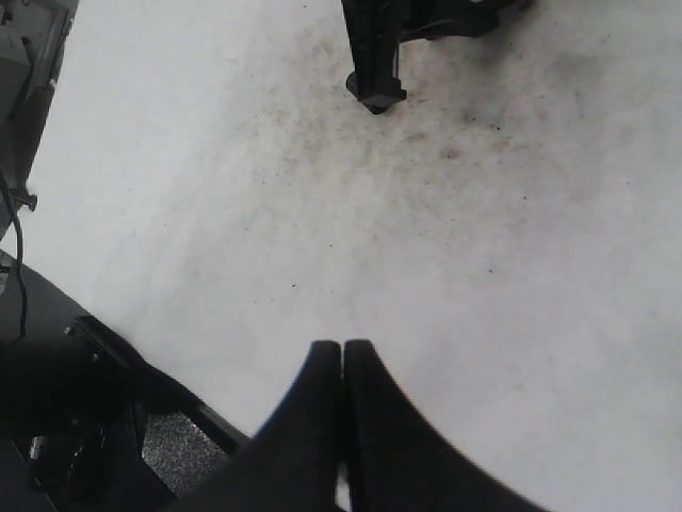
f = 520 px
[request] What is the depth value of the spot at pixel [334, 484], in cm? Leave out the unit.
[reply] 6.7
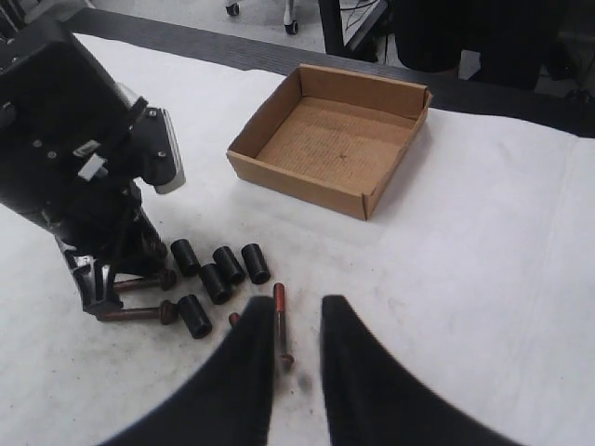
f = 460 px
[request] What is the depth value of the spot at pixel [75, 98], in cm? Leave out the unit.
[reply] 27.3
